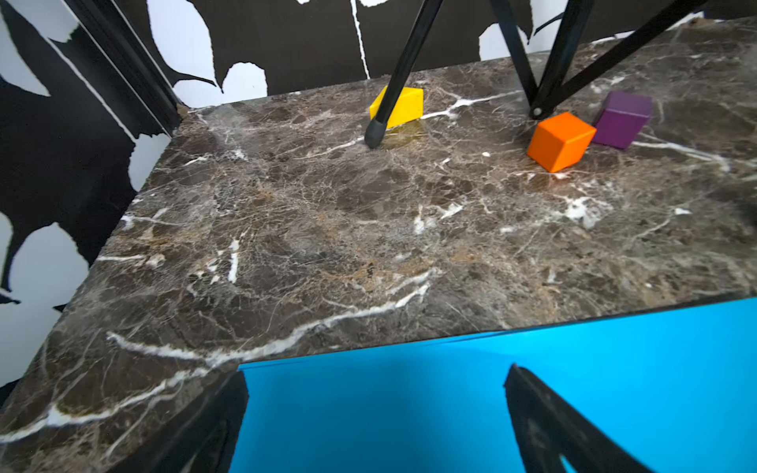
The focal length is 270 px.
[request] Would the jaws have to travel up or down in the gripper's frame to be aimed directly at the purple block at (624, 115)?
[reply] up
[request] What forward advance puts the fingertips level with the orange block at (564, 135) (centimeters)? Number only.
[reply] 15.0
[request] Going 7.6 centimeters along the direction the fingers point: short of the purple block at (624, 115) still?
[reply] yes
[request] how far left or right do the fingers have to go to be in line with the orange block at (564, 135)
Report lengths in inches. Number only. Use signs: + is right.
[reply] +5.8
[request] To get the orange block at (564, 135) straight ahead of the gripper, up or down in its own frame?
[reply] up
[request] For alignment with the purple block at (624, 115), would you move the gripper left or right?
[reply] right
